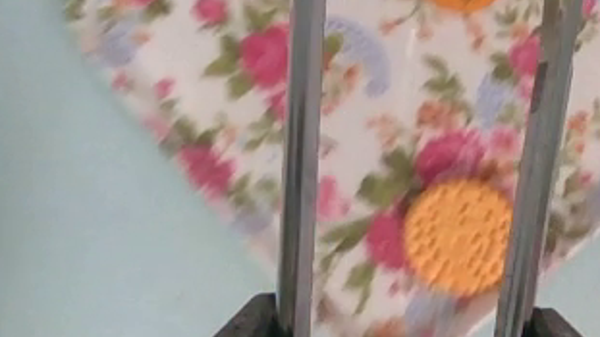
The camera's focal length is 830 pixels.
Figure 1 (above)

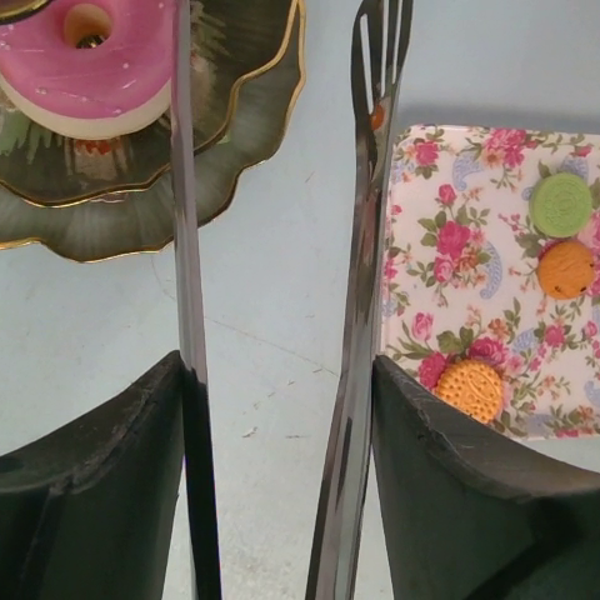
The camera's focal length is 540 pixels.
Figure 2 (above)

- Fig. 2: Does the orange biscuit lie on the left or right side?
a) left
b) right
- b
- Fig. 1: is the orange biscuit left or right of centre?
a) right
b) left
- a
